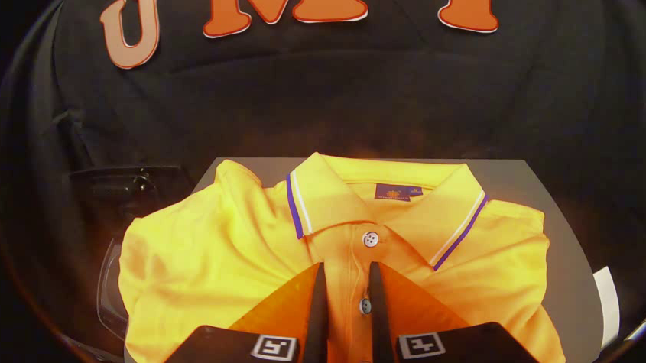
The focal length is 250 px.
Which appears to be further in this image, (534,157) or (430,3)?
(534,157)

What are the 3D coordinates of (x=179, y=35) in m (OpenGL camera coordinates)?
(-0.384, 0.416, -0.452)

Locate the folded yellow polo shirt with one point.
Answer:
(343, 248)

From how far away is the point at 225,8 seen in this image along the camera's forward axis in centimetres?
40.6

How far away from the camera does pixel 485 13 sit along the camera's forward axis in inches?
14.09

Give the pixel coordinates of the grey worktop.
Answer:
(569, 287)

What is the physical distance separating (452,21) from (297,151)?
567 millimetres

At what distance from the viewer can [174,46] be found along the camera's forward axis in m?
0.475

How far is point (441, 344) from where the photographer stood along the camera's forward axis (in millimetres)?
59

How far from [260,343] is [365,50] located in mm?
584

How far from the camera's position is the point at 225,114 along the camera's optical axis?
2.056 feet

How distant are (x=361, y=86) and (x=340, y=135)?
16.2 centimetres

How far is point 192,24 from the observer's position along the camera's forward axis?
432 mm

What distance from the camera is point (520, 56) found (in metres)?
0.416

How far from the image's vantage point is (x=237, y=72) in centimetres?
53.7

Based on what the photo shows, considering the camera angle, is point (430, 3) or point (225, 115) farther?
point (225, 115)

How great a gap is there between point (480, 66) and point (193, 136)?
0.832 meters

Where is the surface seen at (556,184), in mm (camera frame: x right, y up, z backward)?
(936, -25, -682)
